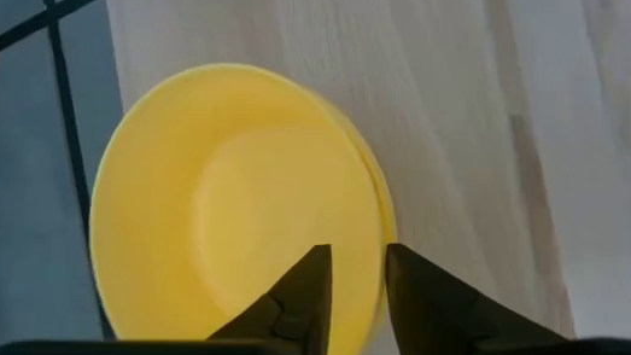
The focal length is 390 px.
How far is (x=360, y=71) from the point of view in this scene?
0.17 metres

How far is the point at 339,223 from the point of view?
0.524 feet

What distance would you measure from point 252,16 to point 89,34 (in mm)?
1761

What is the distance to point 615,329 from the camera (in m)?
0.25

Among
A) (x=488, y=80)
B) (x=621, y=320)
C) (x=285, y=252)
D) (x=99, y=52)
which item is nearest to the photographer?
(x=488, y=80)

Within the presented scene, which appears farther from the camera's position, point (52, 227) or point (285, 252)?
point (52, 227)

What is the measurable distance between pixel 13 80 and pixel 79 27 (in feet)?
1.56

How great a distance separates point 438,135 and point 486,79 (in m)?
0.03

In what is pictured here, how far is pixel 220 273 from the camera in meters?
0.18

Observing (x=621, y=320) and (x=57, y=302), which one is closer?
(x=621, y=320)

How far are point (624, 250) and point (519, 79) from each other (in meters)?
0.14

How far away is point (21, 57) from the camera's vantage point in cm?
181.0

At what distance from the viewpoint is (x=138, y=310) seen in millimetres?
159

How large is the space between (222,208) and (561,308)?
243 mm

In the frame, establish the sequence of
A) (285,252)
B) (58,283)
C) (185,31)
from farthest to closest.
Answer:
(58,283) > (185,31) > (285,252)

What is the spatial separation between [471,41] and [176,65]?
0.483 ft

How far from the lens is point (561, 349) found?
0.04 m

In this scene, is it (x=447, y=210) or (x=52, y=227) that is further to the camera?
(x=52, y=227)

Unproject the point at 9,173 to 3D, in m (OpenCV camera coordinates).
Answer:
(-1.436, -0.018, 1.856)

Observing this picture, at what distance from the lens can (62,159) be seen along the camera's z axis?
170.2 cm

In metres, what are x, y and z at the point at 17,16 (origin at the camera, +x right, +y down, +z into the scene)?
(-1.345, -0.726, 1.822)

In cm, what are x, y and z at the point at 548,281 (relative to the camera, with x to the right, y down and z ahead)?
(16.5, 7.4, 26.7)

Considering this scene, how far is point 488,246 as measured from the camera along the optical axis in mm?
149
